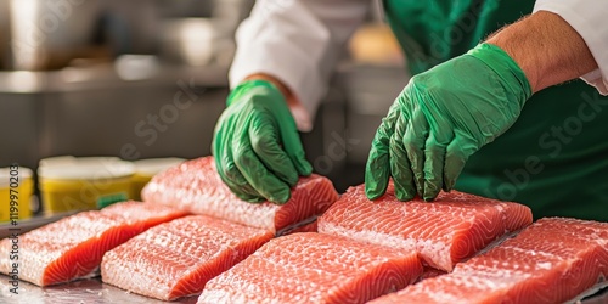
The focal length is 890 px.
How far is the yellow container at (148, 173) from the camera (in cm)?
315.4
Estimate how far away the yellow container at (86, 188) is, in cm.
301.8
